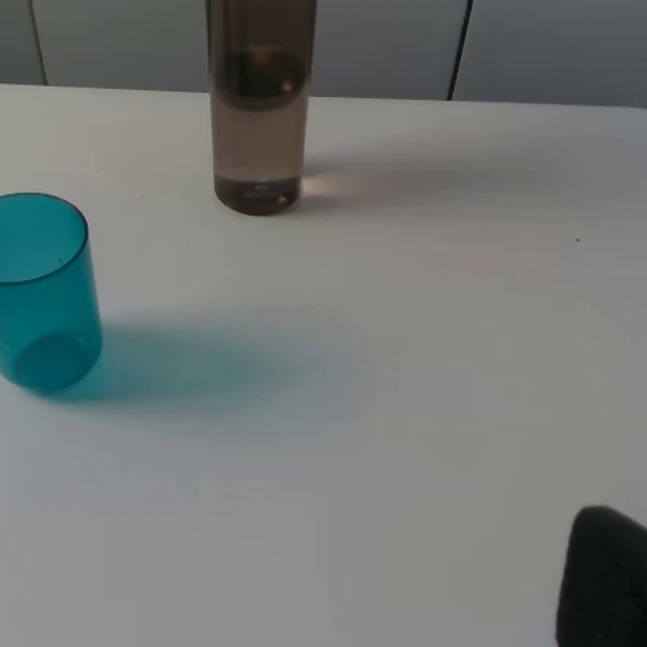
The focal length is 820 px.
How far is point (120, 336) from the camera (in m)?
0.494
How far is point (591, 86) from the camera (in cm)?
81.3
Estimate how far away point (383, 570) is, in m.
0.398
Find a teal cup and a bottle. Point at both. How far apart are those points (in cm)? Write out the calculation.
Teal cup: at (19, 250), depth ≈ 45.4 cm
Bottle: at (262, 39), depth ≈ 48.0 cm
Offset across the image ≈ 18.4 cm
Depth offset = 48.0 - 45.4 = 2.6 cm
Total distance = √(offset across the image² + depth offset²) = √(18.4² + 2.6²) = 18.6 cm
